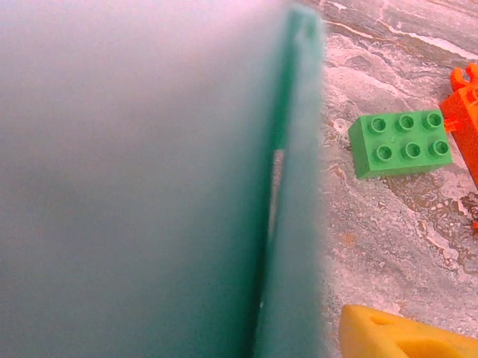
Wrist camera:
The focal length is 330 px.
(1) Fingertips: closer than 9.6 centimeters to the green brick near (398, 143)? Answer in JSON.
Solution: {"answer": false}
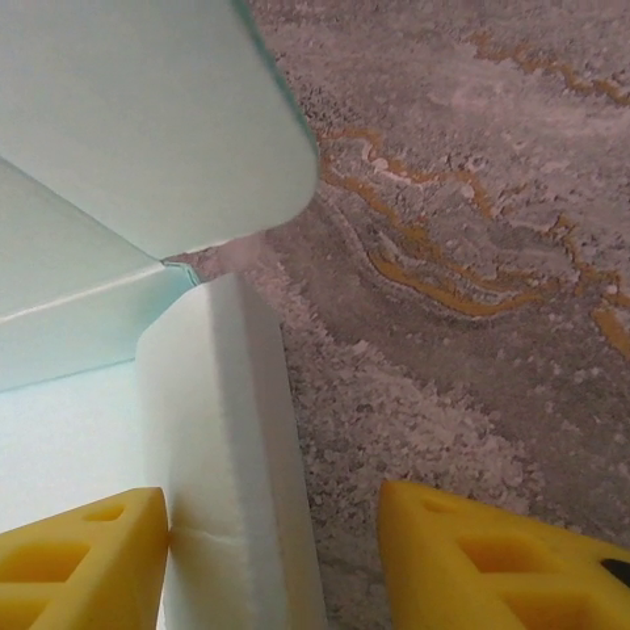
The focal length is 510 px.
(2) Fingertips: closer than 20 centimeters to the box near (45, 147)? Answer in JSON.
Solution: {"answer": true}
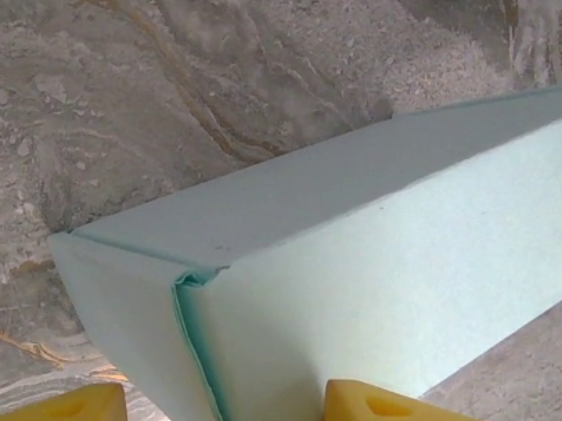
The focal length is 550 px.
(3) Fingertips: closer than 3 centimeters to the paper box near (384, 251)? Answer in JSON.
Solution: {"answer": false}
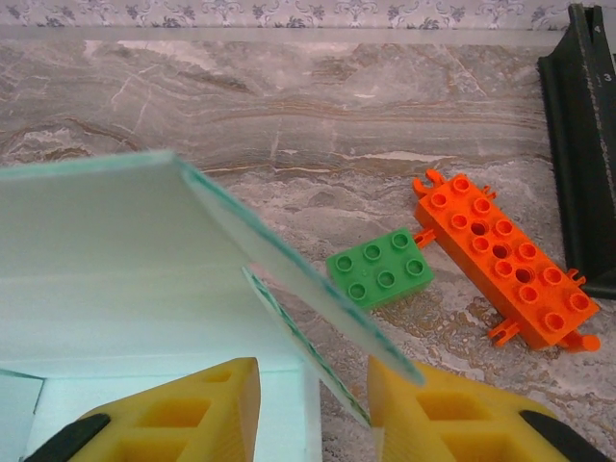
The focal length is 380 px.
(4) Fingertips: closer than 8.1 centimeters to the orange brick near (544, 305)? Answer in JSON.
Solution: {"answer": false}
